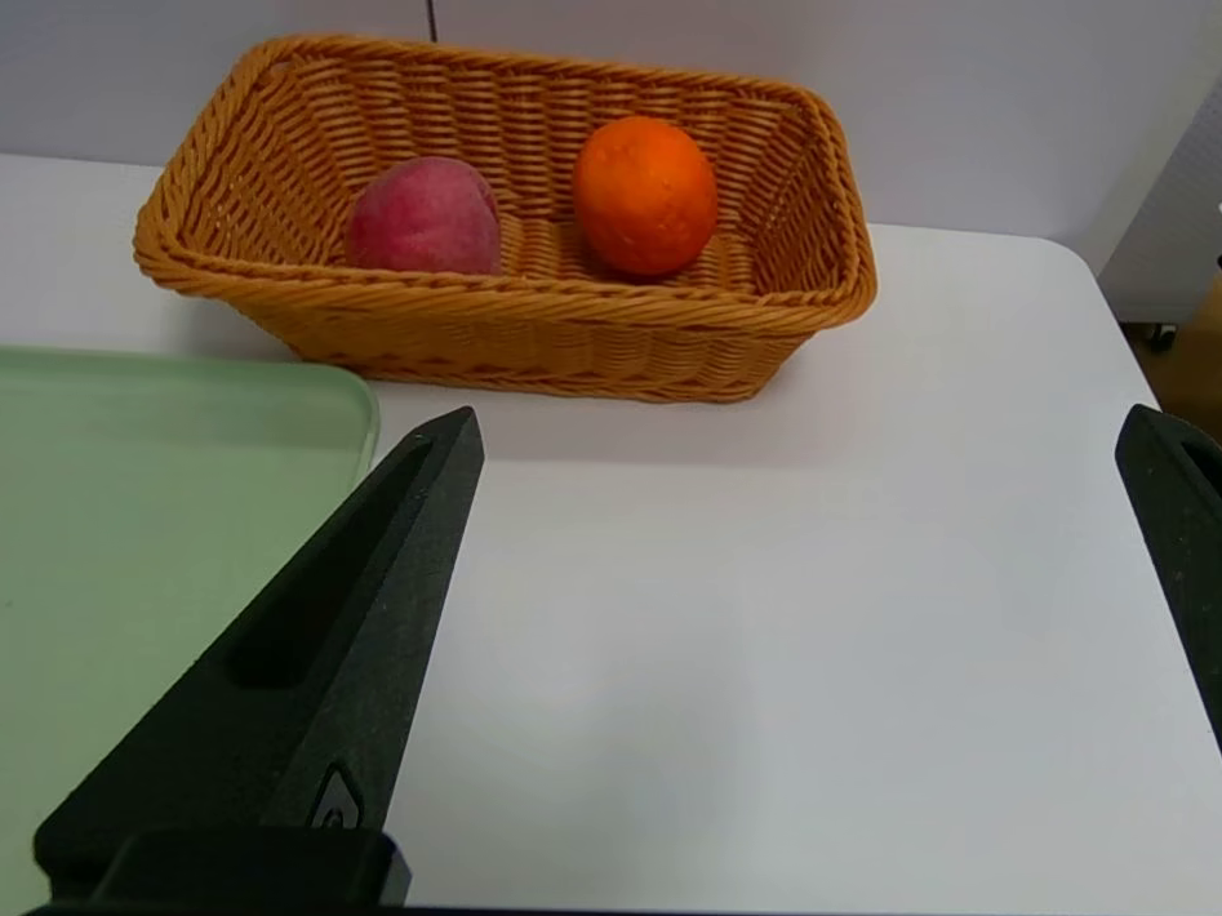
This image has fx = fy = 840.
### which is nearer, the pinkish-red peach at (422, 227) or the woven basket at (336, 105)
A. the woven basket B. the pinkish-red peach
B

